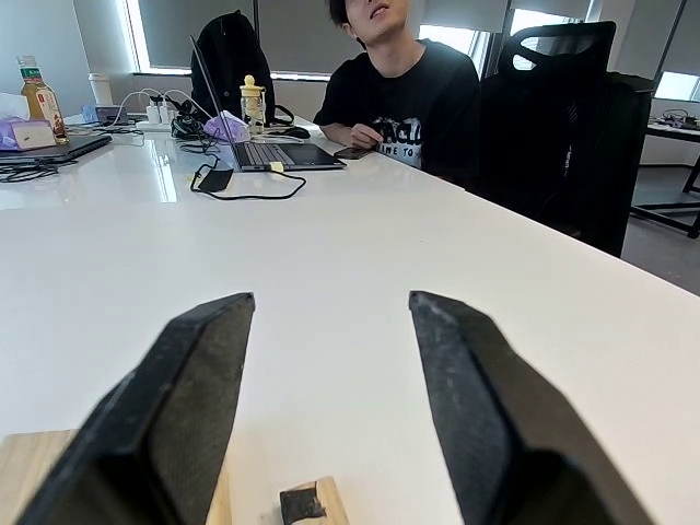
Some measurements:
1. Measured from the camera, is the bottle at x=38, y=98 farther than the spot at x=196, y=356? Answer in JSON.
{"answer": true}
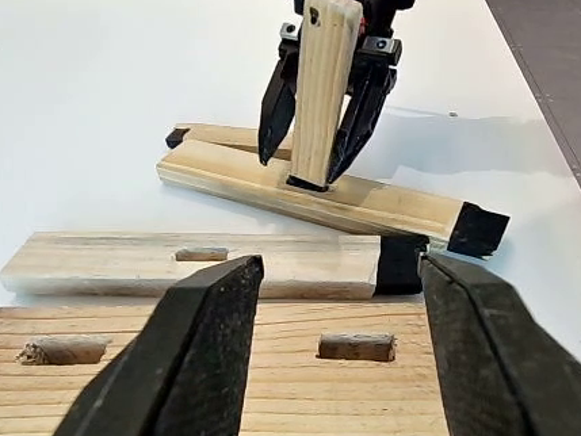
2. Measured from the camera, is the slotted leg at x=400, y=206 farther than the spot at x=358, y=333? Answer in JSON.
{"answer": true}
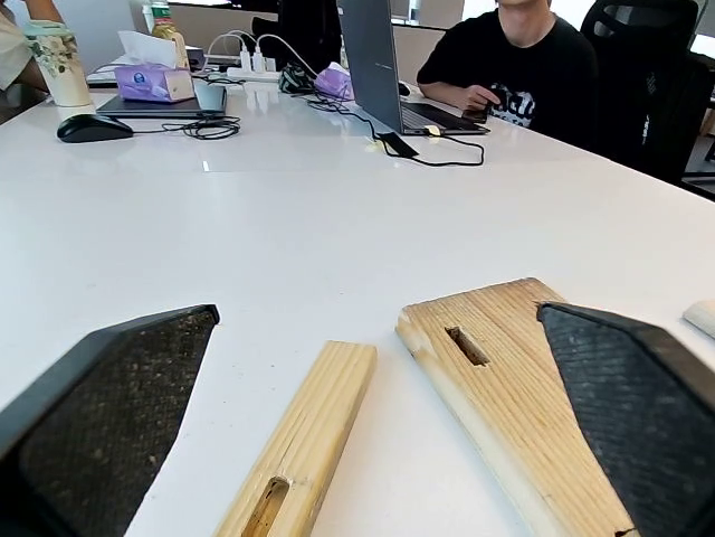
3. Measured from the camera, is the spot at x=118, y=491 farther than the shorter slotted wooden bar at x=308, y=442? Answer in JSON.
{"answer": false}
